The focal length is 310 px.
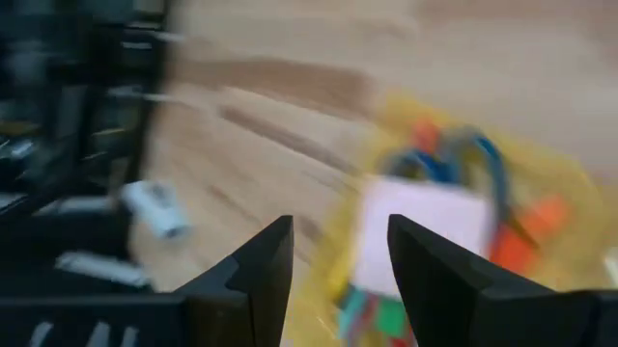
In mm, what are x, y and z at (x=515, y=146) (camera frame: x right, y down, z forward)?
(121, -16, 189)

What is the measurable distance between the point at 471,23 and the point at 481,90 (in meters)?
0.048

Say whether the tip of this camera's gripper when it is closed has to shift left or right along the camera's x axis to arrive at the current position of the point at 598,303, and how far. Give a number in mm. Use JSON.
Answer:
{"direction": "right", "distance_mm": 22}

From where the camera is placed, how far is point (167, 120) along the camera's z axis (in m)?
0.535

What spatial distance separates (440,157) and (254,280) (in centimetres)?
18.2

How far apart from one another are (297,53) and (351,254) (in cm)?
20.8

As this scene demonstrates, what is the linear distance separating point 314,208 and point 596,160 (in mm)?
203

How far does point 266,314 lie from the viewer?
0.068 metres

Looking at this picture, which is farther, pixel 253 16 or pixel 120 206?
pixel 120 206

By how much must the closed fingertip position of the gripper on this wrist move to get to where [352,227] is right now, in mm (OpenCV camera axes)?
(21, 27, 157)

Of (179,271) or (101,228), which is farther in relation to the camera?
(101,228)

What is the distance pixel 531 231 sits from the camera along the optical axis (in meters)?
0.176

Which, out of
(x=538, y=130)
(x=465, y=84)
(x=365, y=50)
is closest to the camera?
(x=538, y=130)

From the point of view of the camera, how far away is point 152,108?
0.574 meters

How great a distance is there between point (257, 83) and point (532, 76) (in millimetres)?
274

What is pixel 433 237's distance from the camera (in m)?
0.085

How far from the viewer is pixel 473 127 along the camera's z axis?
0.206 m

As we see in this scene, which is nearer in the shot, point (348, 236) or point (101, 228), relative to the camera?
point (348, 236)

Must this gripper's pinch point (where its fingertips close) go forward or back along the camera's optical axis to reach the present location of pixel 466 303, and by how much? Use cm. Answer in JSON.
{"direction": "back", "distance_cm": 4.8}

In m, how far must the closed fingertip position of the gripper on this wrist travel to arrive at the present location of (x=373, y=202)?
0.121

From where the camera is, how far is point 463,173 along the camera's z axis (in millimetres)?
204

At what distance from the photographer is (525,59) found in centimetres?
18.8

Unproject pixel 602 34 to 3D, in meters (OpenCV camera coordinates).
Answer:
(0.152, -0.074, 0.166)

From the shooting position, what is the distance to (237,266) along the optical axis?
67mm

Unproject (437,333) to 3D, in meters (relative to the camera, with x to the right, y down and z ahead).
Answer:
(0.028, 0.037, 0.072)

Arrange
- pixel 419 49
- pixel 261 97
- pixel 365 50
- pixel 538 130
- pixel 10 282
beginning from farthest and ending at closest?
pixel 10 282, pixel 261 97, pixel 365 50, pixel 419 49, pixel 538 130

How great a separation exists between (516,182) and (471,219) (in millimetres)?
35
